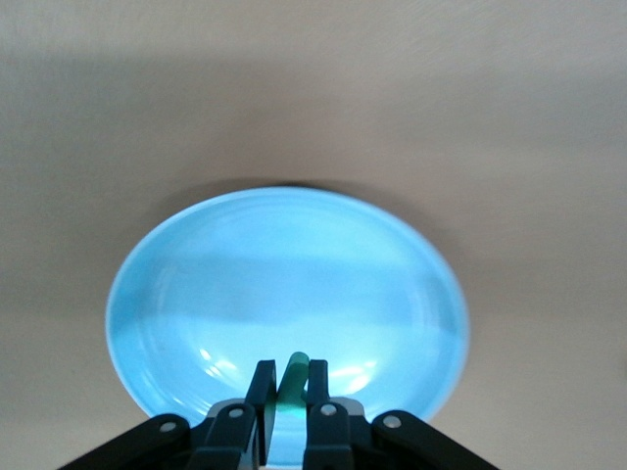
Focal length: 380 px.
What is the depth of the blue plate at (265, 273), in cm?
20.0
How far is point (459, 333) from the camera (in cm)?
21.0
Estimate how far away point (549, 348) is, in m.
0.244
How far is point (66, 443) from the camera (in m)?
0.279
